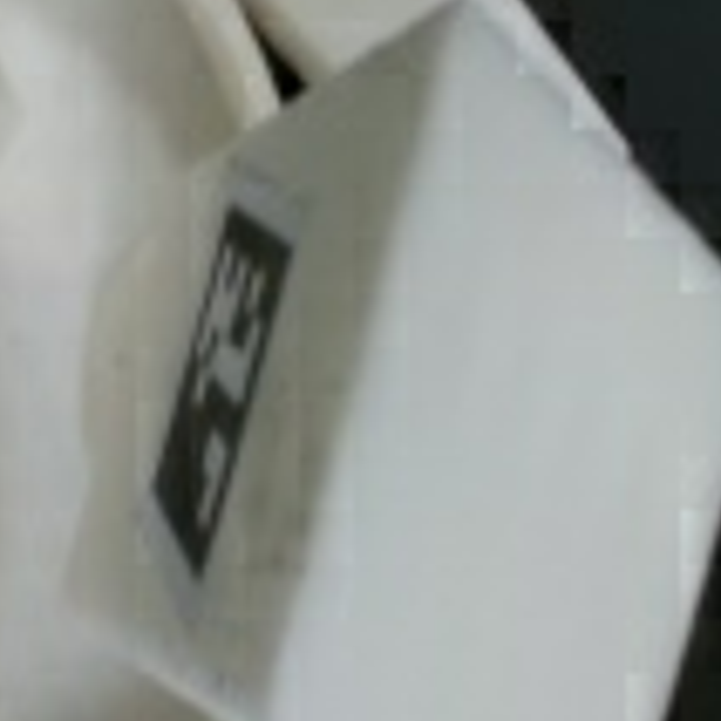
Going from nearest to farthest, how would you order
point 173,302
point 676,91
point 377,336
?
point 377,336 → point 173,302 → point 676,91

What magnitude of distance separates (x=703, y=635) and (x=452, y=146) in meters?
0.159

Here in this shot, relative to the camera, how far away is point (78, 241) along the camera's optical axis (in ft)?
0.529

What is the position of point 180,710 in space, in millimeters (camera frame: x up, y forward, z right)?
(-32, 174, -29)

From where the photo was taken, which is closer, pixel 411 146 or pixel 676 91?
pixel 411 146

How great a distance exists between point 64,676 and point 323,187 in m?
0.095

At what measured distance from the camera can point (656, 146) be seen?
20.4cm

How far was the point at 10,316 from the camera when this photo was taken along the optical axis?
0.159m

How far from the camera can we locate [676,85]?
20.4 centimetres

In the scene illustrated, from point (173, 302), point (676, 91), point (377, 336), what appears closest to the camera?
point (377, 336)

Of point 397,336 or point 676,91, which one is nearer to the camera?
point 397,336

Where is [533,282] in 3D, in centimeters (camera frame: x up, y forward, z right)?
(0.3, 8.4, 1.3)

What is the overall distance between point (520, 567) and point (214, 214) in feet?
0.150

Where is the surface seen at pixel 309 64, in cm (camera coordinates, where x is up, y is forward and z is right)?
(2.3, 15.1, -0.7)

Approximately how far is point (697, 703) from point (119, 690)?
4.68 inches

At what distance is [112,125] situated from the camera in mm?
160

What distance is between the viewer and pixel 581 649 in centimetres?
9.0

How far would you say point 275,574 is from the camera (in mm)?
84

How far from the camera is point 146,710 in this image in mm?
172

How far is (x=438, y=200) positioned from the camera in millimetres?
80

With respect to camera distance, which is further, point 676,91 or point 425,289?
point 676,91

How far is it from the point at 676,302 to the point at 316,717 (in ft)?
0.115
